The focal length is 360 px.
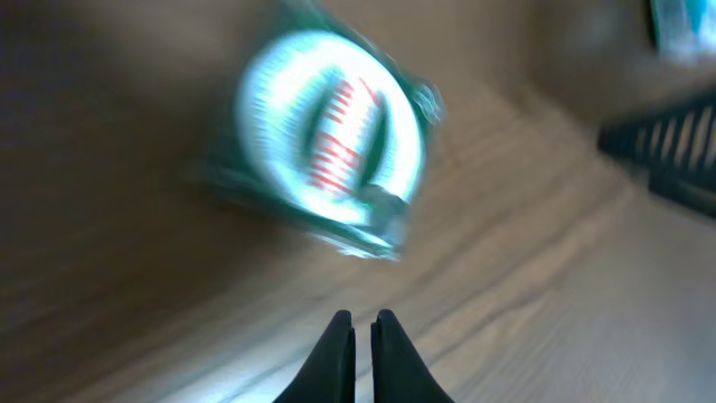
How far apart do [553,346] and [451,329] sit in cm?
7.4

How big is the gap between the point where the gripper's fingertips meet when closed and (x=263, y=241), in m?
0.041

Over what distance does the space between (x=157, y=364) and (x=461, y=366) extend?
0.376 feet

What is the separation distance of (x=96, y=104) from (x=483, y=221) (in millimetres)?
149

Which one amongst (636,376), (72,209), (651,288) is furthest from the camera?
(651,288)

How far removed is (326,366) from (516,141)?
157mm

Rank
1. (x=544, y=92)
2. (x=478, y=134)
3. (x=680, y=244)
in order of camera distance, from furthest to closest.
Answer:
(x=680, y=244) > (x=544, y=92) > (x=478, y=134)

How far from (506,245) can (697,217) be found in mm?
249

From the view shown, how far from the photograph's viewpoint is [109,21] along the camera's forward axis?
0.098m

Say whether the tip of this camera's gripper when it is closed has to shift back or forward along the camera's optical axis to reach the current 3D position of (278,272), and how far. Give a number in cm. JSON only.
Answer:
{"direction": "forward", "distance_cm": 2.0}

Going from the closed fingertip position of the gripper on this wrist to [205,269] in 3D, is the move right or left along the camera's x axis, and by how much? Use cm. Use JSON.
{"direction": "left", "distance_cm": 4.4}

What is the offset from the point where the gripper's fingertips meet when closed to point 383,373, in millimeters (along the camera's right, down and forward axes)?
(5, -3, -30)

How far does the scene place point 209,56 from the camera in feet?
0.362

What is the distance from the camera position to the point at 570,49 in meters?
0.220

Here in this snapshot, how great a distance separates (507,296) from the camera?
0.171m

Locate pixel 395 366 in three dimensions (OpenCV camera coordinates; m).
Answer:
(0.006, 0.030, 0.067)

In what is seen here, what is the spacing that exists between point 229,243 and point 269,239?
0.039ft

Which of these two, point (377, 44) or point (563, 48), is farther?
point (563, 48)

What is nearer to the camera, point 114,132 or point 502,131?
point 114,132

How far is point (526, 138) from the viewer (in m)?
0.189

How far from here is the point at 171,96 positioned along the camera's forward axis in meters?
0.104

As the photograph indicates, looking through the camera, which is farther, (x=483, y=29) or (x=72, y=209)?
(x=483, y=29)

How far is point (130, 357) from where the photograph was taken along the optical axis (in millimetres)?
93

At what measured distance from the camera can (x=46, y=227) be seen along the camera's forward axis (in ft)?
0.286

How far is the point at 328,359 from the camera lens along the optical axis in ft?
0.235

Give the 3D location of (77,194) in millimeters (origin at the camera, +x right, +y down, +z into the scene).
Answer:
(-72, -2, 91)

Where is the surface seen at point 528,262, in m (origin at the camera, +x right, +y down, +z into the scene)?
(0.084, 0.030, 0.181)
